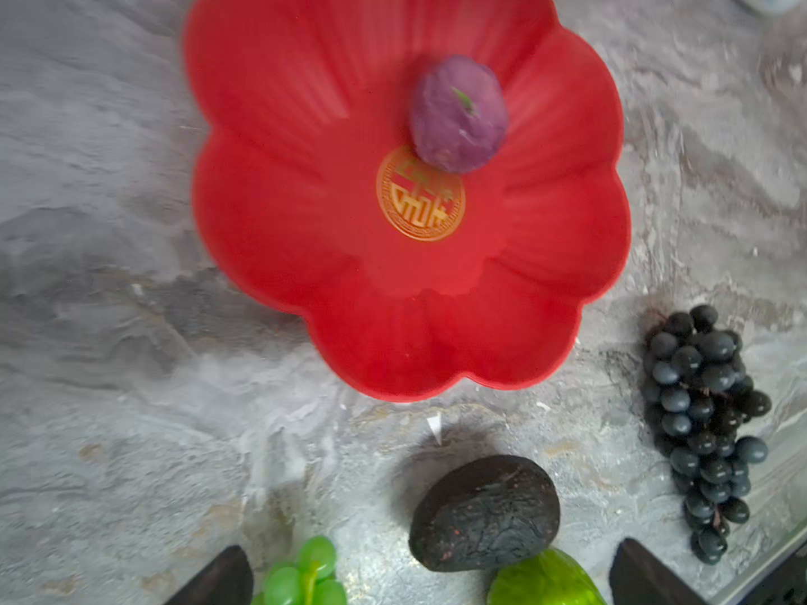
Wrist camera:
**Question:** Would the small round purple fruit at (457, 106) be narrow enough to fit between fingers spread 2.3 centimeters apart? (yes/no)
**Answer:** no

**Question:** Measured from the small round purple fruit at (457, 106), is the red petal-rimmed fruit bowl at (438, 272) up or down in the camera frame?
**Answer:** down

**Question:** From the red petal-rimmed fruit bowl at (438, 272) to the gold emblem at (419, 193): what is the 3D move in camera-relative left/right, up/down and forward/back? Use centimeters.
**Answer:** 1.2 to the left; 4.8 up; 0.2 back

